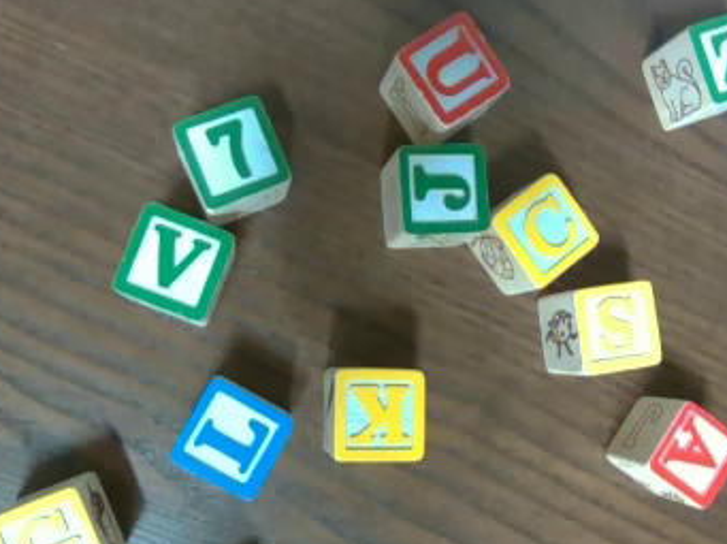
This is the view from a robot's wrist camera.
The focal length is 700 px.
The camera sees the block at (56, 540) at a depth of 211 mm.
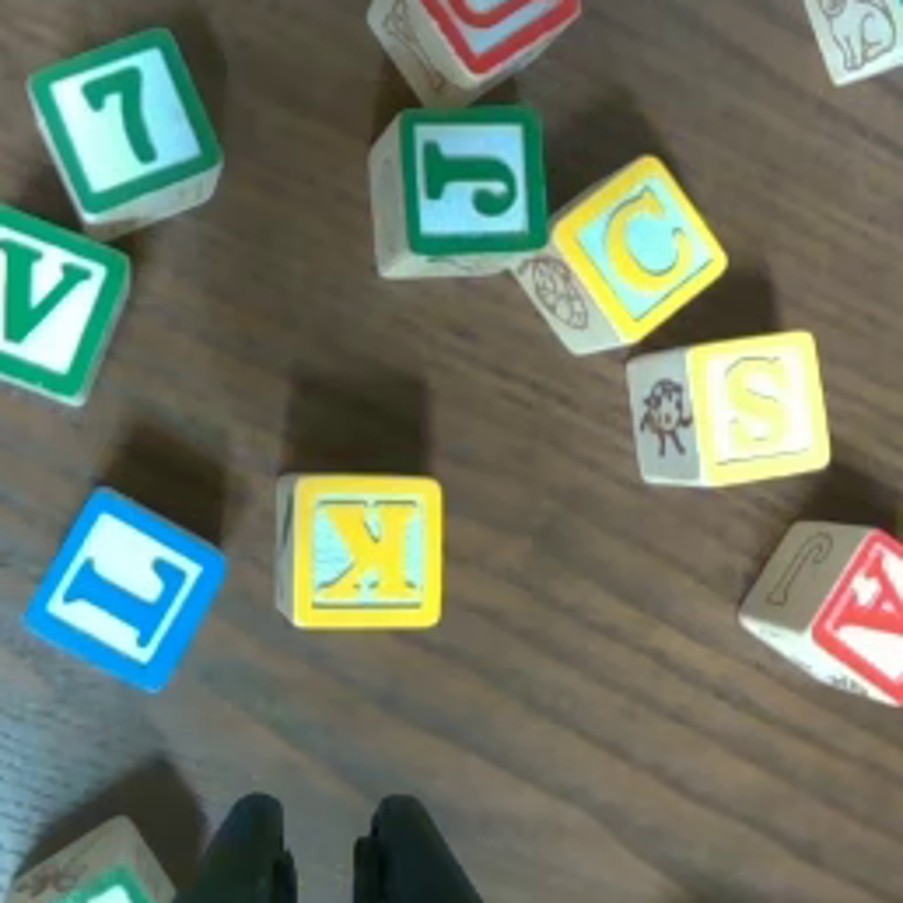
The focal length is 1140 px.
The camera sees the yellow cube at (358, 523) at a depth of 226 mm.
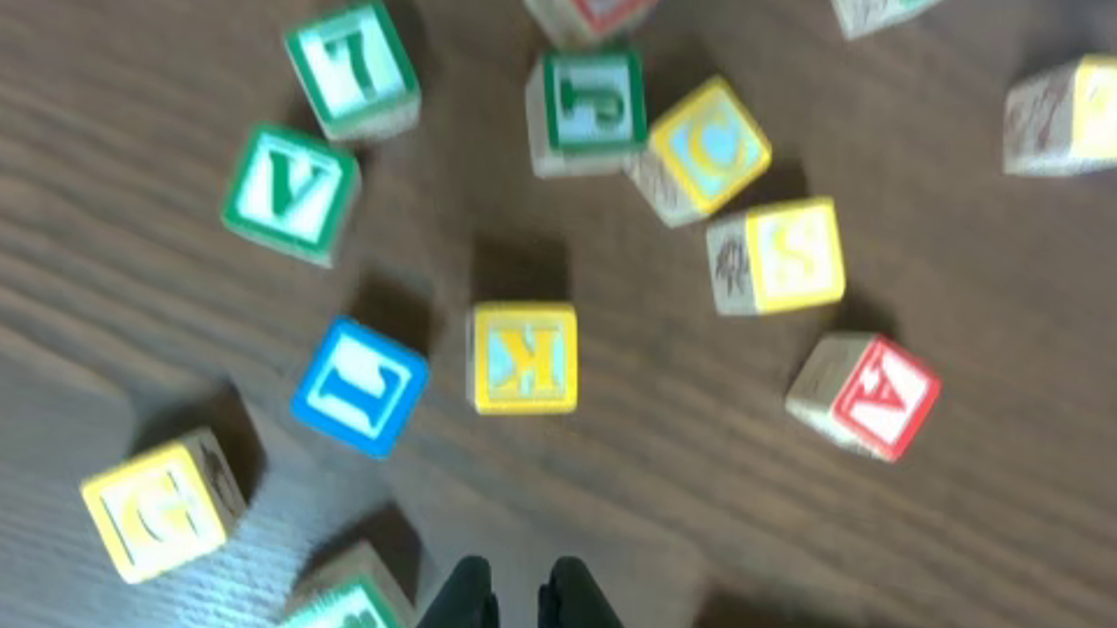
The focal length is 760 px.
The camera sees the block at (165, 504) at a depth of 205 mm.
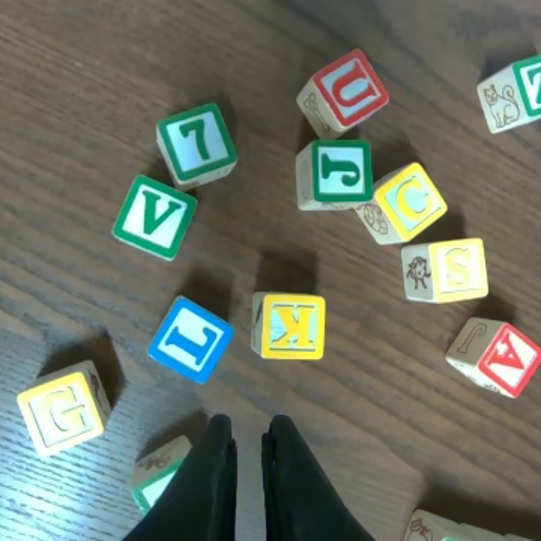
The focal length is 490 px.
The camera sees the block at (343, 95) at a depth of 234 mm.
